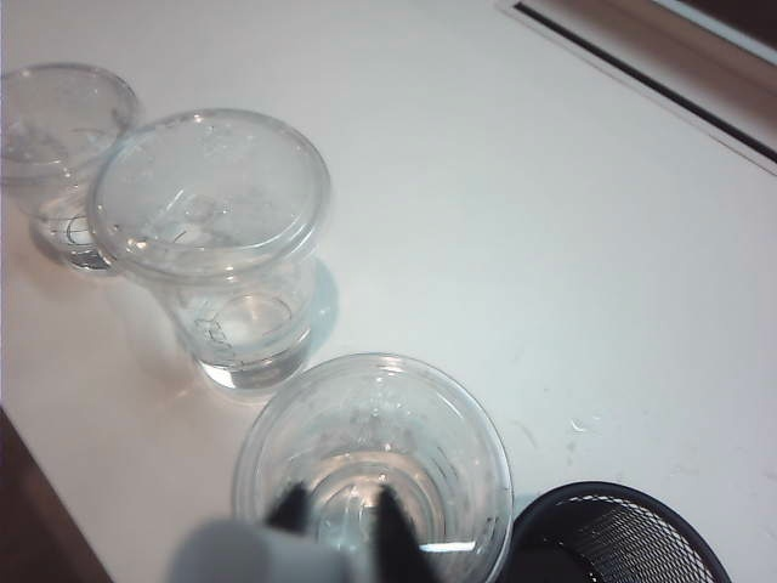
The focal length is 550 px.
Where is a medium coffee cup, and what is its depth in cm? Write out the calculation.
Pixel: (374, 462)
Edges: (259, 416), (511, 496)
Size in the image = √((511 − 259)² + (496 − 416)²) = 264 px
Actual size ≈ 9.3 cm
Depth = focal length × actual size / size in the image = 550 × 9.3 / 264 = 19.4 cm
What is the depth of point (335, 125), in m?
0.470
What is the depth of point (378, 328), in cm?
36.4
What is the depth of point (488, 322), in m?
0.373
